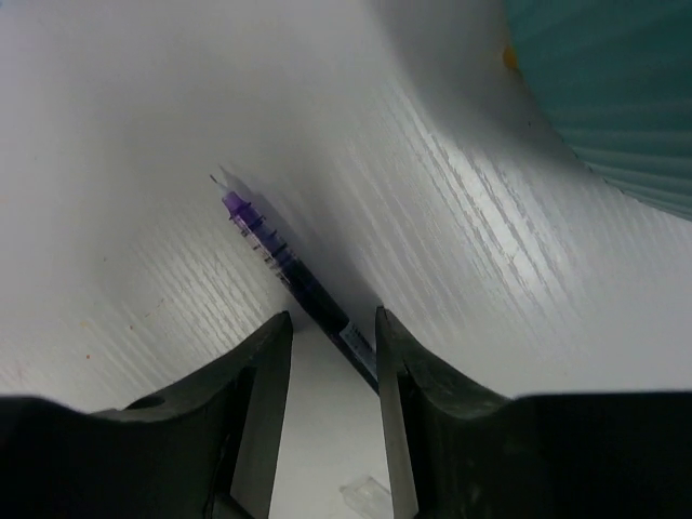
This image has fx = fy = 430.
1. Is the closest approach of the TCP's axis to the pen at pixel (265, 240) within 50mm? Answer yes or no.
Yes.
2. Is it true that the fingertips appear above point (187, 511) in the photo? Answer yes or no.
Yes.
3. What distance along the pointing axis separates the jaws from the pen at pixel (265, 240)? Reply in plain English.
Only counting the approach direction, the pen at pixel (265, 240) is forward of the fingertip plane by 16mm.
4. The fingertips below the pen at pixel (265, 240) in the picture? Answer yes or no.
Yes.
